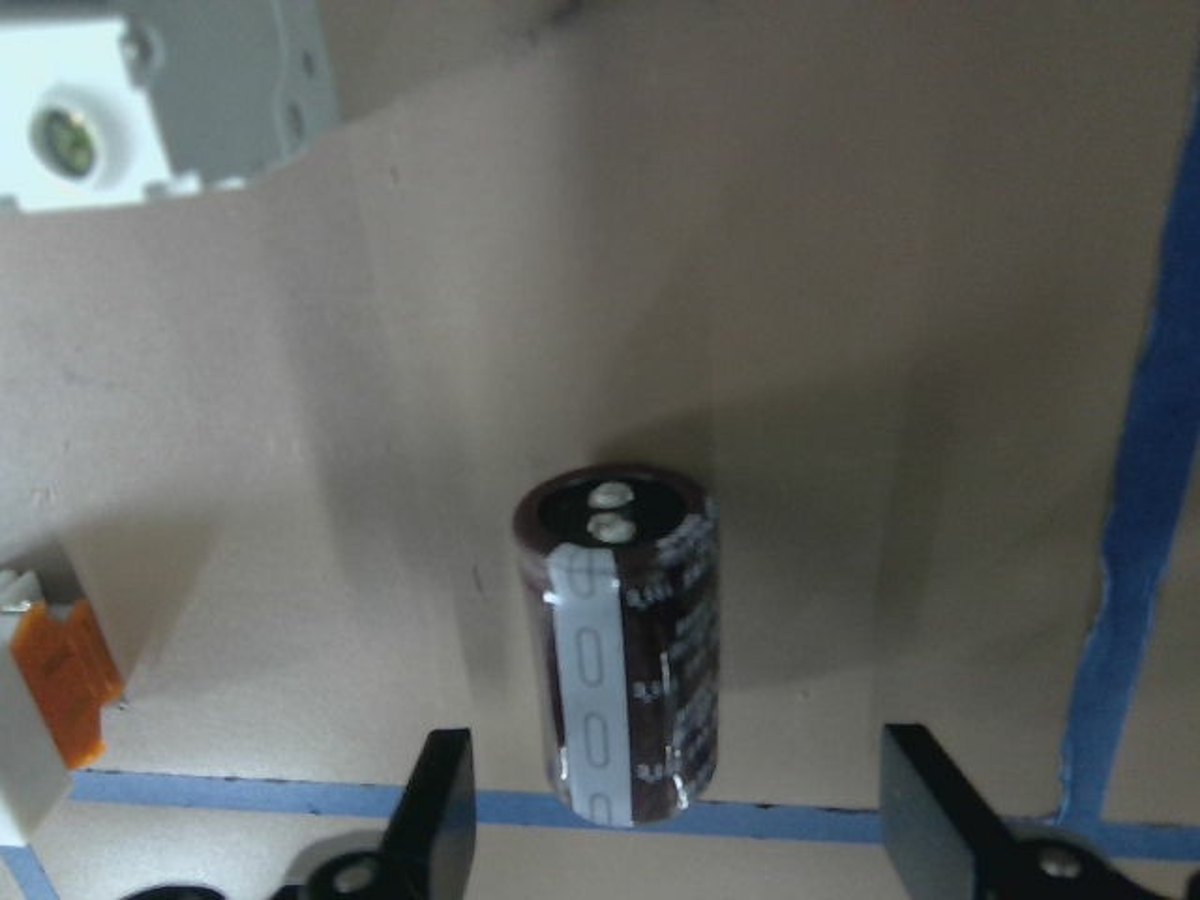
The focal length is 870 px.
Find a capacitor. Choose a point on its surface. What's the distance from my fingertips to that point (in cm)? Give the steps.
Where the fingertips would meet: pixel (672, 764), depth ≈ 16.0 cm
Capacitor: pixel (614, 539), depth ≈ 12.3 cm
Ahead = object depth − fingertip depth = 12.3 − 16.0 = -3.7 cm
Right of the fingertips ≈ -1.1 cm
Down from the fingertips ≈ -4.6 cm
Distance = √(ahead² + right² + down²) = √((-3.7)² + (-1.1)² + (-4.6)²) = 6.0 cm
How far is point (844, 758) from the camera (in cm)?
16.5
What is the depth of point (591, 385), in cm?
13.6
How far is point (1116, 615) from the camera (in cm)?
14.3
